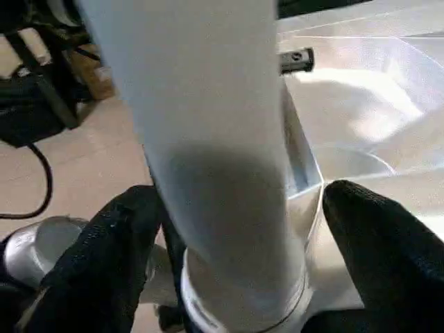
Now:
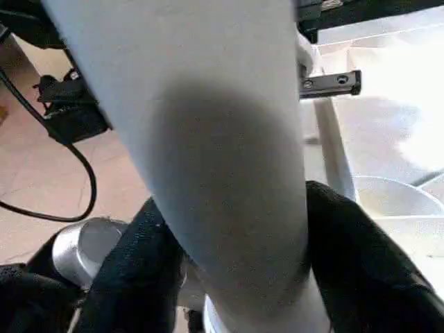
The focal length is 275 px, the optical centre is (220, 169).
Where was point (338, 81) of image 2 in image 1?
[293, 59]
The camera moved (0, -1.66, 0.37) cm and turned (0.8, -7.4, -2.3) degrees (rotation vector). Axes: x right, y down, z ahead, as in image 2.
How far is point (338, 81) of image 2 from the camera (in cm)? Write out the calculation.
Match in image 1: (293, 59)
Lens distortion: small
Corrected for the turn = (293, 59) rotated by (-0.8, 7.4, 2.3) degrees = (337, 62)
Shift in y = 62 − 81 = -19 px
Pixels from centre = 62 − 169 = -107 px
Depth = (focal length × move down − pixels from centre × move ahead) ÷ shift = (275 × (-1.66) − (-107) × 0.37) ÷ (-19) = (-456.5 − (-39.59)) ÷ (-19) = -416.91 ÷ (-19) = 21.9 cm
